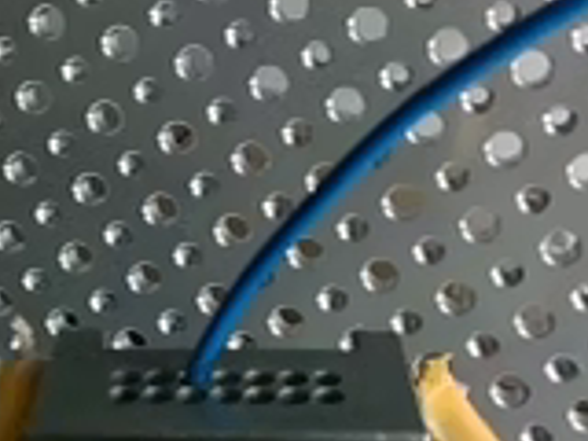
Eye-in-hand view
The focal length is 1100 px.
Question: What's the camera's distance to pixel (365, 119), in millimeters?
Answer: About 278 millimeters

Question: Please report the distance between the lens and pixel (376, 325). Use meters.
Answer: About 0.292 meters

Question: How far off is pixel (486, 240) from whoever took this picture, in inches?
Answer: About 11.1 inches

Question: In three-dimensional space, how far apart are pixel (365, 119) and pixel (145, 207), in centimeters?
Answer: About 6.3 centimeters

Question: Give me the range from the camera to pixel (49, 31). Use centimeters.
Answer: About 28.6 centimeters

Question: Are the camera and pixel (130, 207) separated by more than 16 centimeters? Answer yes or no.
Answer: Yes

